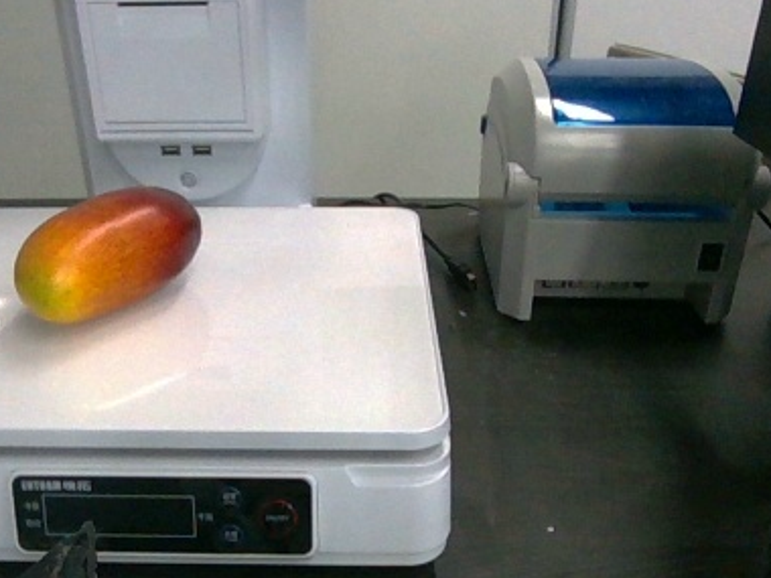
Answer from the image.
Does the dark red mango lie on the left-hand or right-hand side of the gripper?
left
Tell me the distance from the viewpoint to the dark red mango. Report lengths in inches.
16.1
